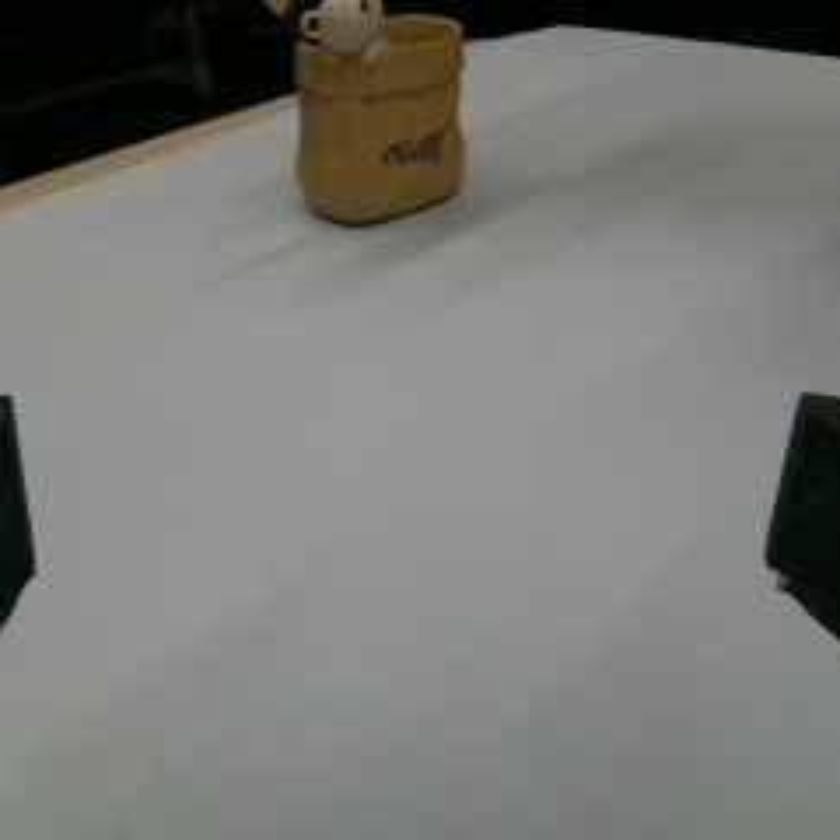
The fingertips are eight centimetres off the work surface.
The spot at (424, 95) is six centimetres above the work surface.
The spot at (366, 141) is four centimetres above the work surface.
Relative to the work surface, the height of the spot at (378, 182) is two centimetres.
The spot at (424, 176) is two centimetres above the work surface.
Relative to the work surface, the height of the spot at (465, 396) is zero centimetres.
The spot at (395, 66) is seven centimetres above the work surface.
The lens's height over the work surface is fifteen centimetres.
